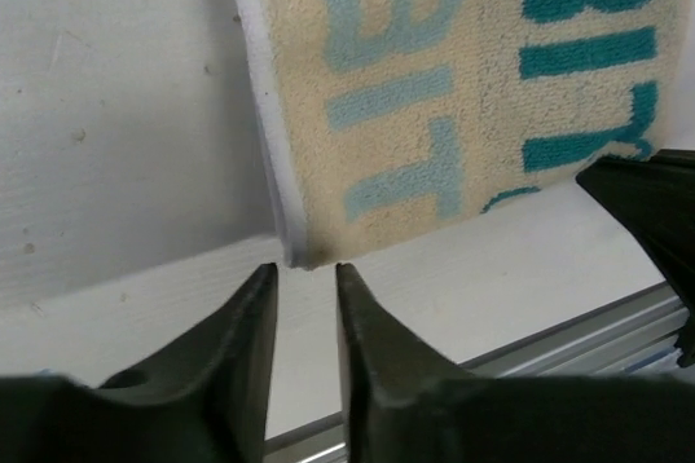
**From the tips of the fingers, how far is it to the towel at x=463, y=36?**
Around 3.1 in

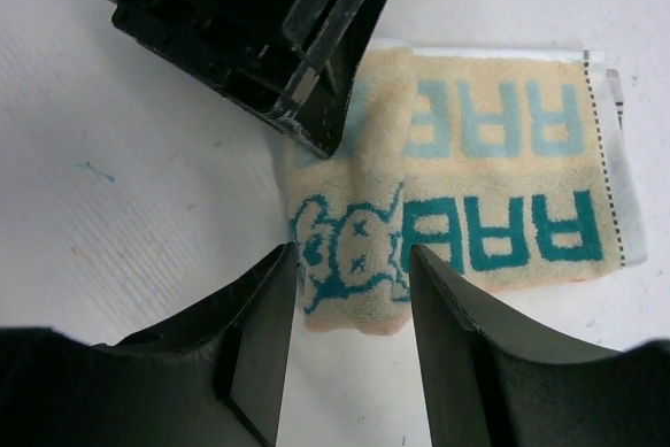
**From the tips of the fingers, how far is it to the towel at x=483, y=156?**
Around 4.6 in

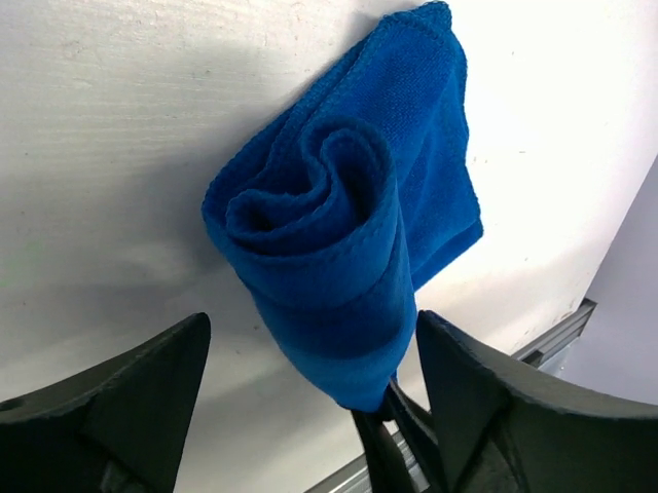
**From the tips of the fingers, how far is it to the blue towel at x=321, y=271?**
Around 1.3 in

